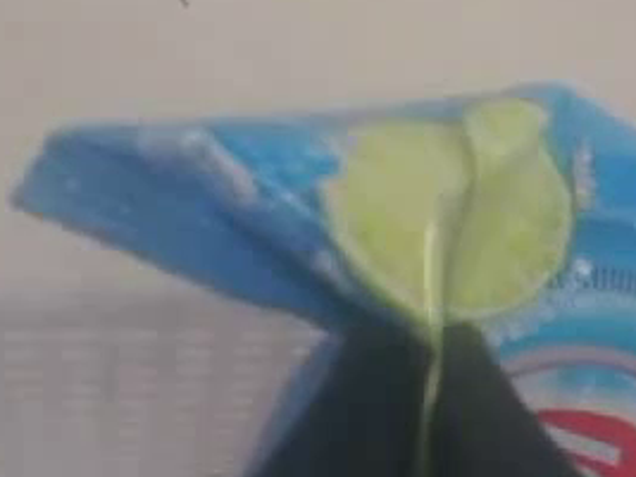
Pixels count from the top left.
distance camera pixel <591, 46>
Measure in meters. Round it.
approximately 0.40 meters
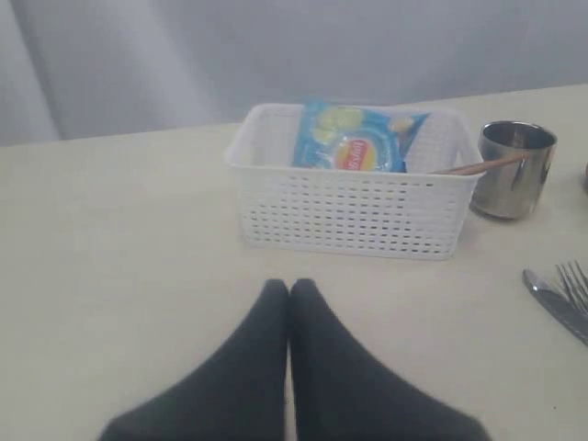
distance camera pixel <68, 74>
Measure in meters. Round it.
approximately 0.63 meters
